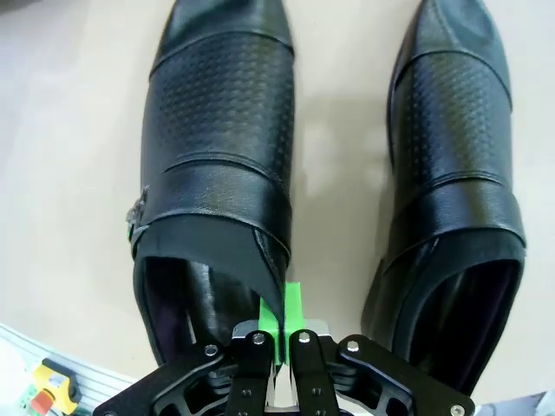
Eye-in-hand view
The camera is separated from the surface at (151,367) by 9.8 inches.
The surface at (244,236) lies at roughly 4.5 inches from the camera.
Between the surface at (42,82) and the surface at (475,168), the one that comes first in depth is the surface at (475,168).
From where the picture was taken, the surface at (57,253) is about 8.9 inches away.
